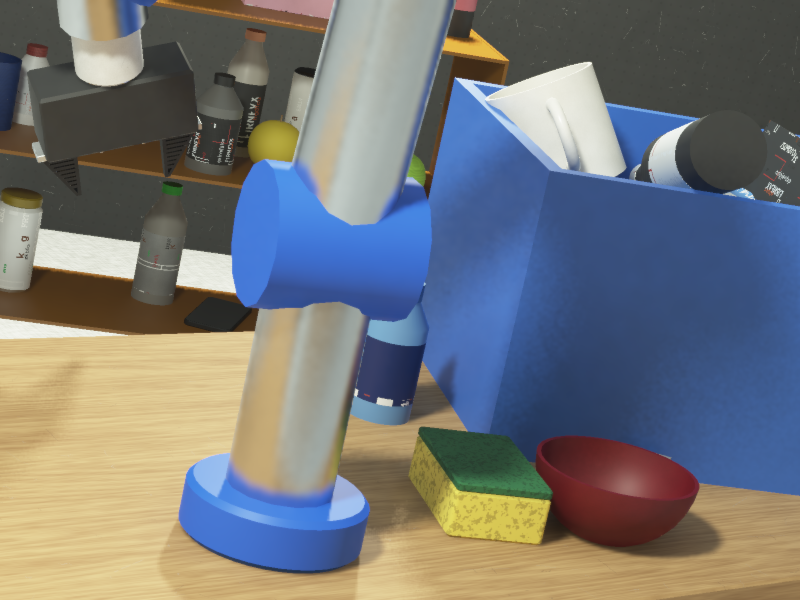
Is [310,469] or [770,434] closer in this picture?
[310,469]

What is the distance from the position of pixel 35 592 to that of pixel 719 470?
2.061 ft

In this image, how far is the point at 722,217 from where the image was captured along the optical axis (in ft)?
5.724

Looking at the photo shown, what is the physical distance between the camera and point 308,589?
1458 millimetres

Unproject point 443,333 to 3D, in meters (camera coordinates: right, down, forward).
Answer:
(0.035, 0.027, 1.913)

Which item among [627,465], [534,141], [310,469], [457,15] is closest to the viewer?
[310,469]

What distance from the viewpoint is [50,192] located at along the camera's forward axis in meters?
4.699

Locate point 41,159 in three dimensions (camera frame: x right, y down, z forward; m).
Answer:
(-0.283, -0.111, 1.892)

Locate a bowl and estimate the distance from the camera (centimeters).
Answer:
[617, 475], 170.1 centimeters

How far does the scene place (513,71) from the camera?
4.827 m

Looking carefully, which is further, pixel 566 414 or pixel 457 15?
pixel 457 15

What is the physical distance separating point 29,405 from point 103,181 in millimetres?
3081

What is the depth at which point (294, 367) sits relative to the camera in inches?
57.50

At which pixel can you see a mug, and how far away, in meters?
[565,118], 1.841 meters

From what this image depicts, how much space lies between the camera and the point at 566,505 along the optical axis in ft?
5.298

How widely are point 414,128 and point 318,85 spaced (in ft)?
0.205

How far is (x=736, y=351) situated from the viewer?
5.841 feet

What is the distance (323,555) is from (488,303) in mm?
380

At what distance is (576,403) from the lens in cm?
176.7
